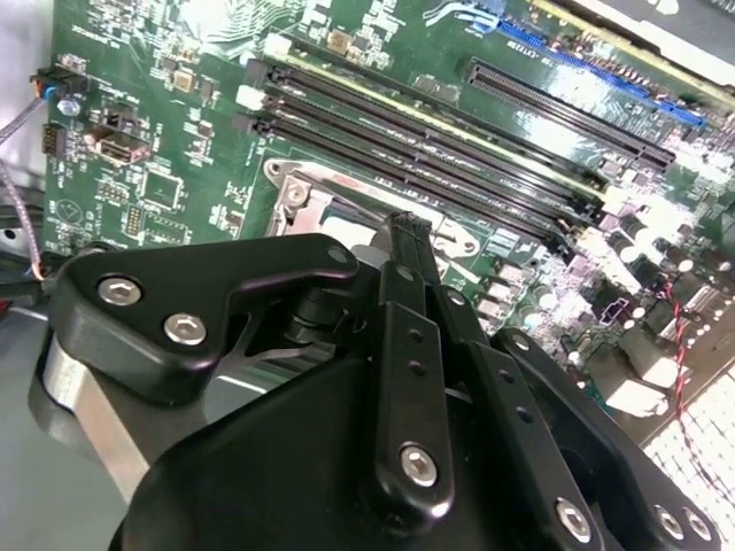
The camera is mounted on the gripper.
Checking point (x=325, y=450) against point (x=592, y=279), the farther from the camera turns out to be point (x=592, y=279).
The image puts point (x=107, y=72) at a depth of 17.9 centimetres.
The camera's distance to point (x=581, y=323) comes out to 22.8 centimetres.
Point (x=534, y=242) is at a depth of 20.7 centimetres.
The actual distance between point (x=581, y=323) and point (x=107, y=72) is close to 24.1 centimetres.
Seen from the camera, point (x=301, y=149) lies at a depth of 19.1 centimetres.
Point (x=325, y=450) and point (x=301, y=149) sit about 14.7 centimetres from each other.
